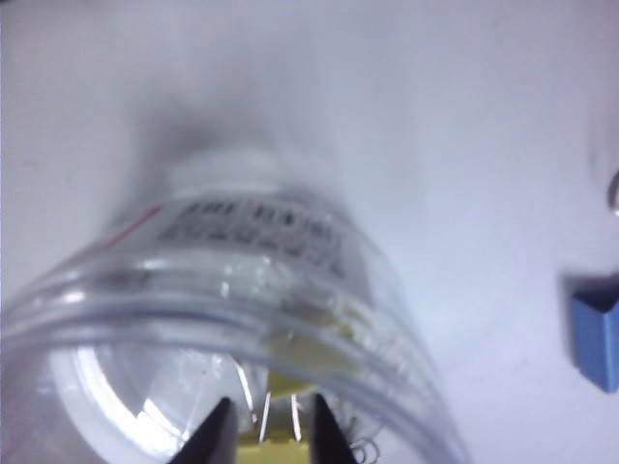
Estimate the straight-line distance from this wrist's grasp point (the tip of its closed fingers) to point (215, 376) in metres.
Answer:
0.033

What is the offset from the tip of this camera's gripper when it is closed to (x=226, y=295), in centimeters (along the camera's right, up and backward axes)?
(-1.3, 2.3, -1.1)

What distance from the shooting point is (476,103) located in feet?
0.341

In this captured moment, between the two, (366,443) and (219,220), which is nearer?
(219,220)

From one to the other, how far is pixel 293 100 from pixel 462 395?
9.7 centimetres

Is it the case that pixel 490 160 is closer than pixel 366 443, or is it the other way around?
pixel 490 160

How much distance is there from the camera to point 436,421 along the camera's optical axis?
13.0 cm

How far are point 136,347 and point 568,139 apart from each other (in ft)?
0.399

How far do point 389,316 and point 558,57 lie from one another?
0.243 ft

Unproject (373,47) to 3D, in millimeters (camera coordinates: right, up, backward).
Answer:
(13, 42, -100)

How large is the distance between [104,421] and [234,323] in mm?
56

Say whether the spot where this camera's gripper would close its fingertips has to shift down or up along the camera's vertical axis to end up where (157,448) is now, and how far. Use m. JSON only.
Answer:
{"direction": "down", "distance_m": 0.025}

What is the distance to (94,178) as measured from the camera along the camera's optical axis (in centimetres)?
11.1

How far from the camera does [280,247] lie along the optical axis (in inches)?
4.15

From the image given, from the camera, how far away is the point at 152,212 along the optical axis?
11.2 cm

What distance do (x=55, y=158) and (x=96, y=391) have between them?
65 mm

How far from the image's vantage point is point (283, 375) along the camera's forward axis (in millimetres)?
117

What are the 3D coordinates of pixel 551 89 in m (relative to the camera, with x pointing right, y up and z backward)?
(0.054, 0.034, -0.103)

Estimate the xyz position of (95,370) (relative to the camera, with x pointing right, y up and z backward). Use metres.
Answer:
(-0.061, -0.038, -0.121)

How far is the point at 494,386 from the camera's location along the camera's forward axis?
12.9 cm

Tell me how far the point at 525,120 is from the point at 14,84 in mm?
121

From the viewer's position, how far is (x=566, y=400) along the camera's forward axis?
13.1cm

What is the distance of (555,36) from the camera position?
9.9cm

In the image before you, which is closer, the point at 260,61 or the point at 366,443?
the point at 260,61

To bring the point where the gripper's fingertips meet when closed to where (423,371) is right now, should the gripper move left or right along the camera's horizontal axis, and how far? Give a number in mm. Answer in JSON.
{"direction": "right", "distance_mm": 39}
